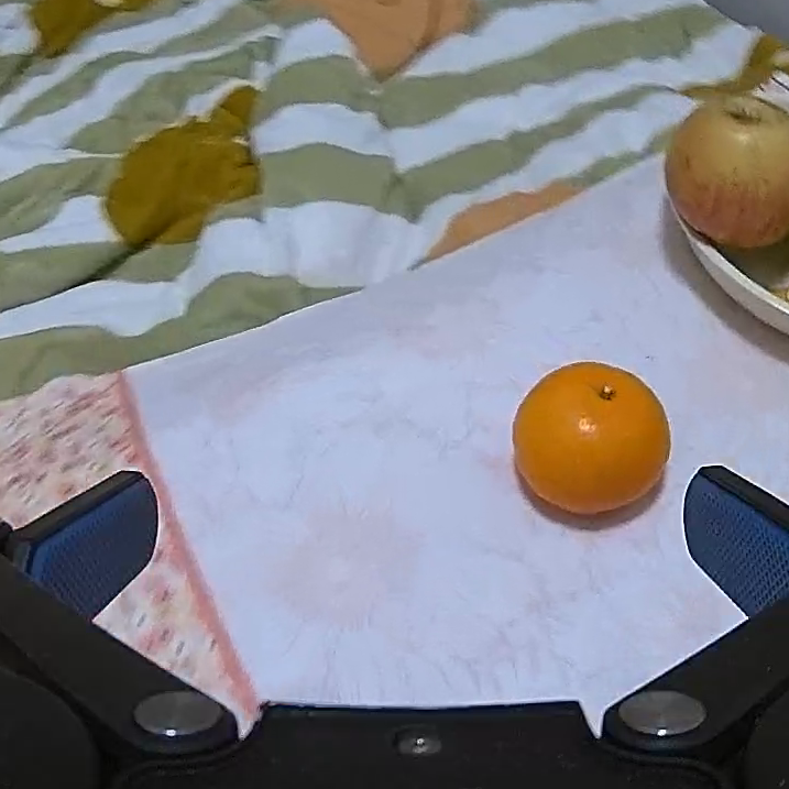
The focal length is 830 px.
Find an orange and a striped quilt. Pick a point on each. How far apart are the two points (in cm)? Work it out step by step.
Orange: at (591, 452), depth ≈ 28.7 cm
Striped quilt: at (68, 140), depth ≈ 82.1 cm
Difference across the image ≈ 49.3 cm
Depth difference = 82.1 - 28.7 = 53.4 cm
Distance = √(difference across the image² + depth difference²) = √(49.3² + 53.4²) = 72.7 cm
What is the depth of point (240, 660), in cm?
27.1
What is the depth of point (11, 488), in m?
0.321
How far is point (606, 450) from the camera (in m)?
0.287
